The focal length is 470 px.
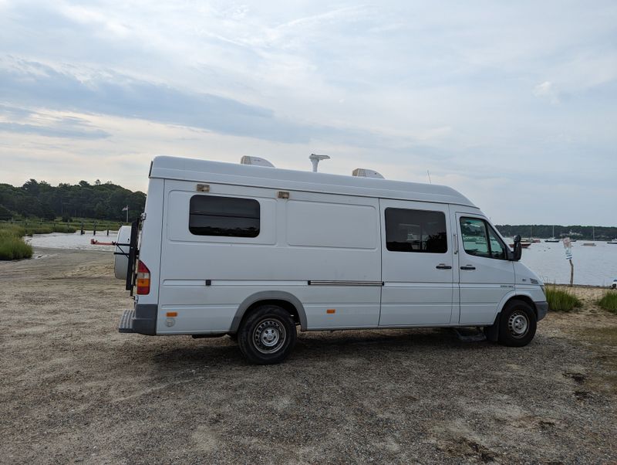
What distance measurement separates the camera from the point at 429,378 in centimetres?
589

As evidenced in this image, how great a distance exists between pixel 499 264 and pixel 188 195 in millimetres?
4954

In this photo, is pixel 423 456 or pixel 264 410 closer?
pixel 423 456

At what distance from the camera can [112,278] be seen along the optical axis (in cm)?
1544

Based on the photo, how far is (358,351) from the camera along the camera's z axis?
719 cm

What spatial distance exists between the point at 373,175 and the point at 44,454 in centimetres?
541

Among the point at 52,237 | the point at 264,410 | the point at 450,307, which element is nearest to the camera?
the point at 264,410

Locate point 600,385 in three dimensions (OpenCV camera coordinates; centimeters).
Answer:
(361, 189, 577)

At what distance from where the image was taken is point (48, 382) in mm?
5320

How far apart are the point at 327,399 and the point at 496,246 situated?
4086 mm

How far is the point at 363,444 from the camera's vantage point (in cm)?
400

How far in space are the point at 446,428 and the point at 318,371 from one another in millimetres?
2033

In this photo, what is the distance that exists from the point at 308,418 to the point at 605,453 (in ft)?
8.46

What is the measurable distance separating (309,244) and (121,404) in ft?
9.56

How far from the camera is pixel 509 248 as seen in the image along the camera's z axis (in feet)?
25.0

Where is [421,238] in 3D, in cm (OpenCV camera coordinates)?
(169, 9, 697)

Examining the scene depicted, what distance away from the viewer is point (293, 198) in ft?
20.6

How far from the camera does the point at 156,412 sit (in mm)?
4566

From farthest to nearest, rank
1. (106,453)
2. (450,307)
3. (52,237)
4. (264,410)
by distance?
1. (52,237)
2. (450,307)
3. (264,410)
4. (106,453)

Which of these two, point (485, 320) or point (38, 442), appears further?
point (485, 320)

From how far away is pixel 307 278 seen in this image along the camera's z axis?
6.22 meters

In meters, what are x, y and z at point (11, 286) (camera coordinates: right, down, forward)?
(-8.03, 1.45, 12.62)

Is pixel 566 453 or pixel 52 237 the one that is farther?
pixel 52 237
